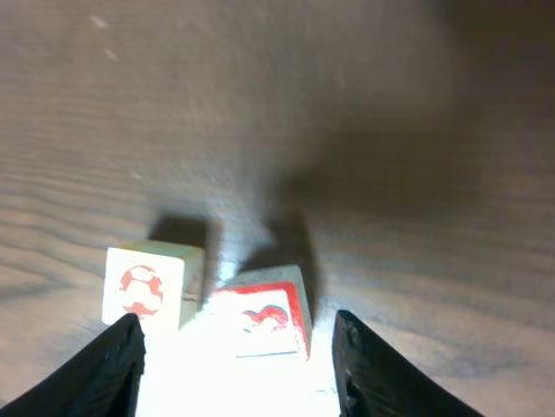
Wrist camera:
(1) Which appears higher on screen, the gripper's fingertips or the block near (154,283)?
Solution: The block near (154,283) is higher in the picture.
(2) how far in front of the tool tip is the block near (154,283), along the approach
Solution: About 4.5 cm, forward only.
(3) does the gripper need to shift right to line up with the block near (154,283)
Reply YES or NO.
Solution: NO
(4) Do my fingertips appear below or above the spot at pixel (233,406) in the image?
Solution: The fingertips appear above the spot at pixel (233,406) in the image.
